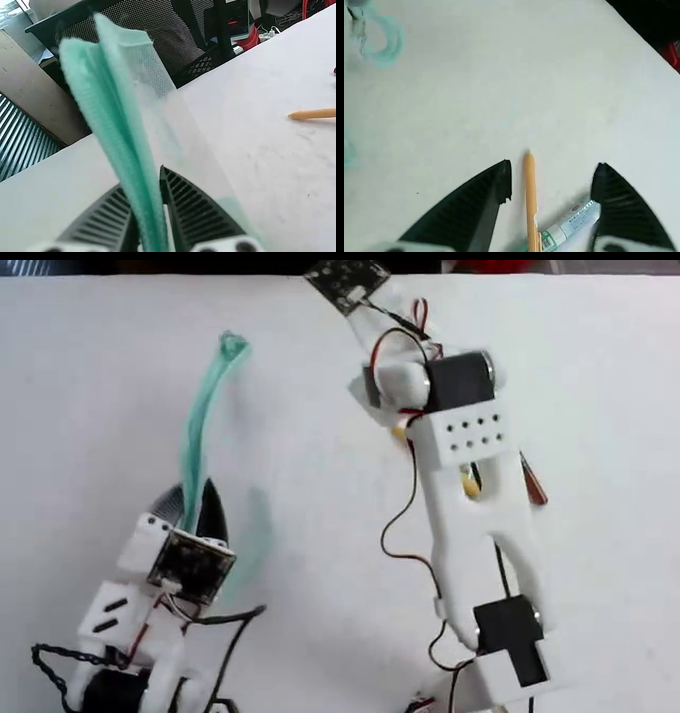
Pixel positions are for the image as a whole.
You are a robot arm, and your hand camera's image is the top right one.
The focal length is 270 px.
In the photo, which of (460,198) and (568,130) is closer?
(460,198)

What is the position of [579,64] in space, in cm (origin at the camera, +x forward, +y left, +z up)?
(33.2, -8.5, 7.7)

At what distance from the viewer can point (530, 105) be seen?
309mm

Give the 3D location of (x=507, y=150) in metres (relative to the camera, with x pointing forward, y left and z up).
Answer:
(0.296, 0.005, -0.027)

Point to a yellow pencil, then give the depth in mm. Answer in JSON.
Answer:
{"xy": [531, 206], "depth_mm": 284}

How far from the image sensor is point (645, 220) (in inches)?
3.68

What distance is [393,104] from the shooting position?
271 mm

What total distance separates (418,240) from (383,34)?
0.252 meters

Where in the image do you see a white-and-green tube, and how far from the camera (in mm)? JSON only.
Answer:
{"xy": [566, 230], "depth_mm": 288}

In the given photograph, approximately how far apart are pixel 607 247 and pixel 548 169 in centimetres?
22.6

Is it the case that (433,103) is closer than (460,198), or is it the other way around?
(460,198)

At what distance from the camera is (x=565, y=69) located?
326 millimetres

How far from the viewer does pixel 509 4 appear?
315 millimetres

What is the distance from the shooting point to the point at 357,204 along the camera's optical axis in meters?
0.252

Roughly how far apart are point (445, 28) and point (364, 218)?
20.5 centimetres

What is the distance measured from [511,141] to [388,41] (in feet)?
0.531

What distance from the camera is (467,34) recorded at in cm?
29.8

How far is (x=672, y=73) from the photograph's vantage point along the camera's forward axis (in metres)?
0.369
